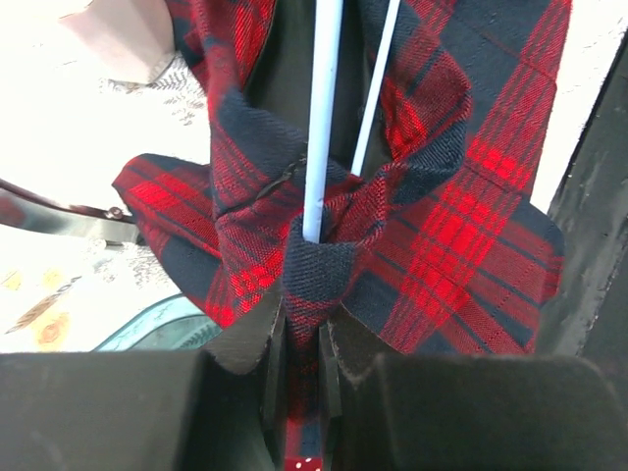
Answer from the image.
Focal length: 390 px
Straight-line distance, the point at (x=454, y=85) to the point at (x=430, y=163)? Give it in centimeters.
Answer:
3.9 centimetres
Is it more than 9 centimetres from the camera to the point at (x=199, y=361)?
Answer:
no
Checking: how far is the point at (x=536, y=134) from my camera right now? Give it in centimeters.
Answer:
20.1 centimetres
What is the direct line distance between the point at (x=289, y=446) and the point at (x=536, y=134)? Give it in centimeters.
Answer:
19.3 centimetres
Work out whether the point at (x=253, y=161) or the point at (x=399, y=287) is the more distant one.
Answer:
the point at (x=399, y=287)
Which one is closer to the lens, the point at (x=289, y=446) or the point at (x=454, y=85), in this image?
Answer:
the point at (x=289, y=446)
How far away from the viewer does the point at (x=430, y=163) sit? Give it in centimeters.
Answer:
12.7 centimetres
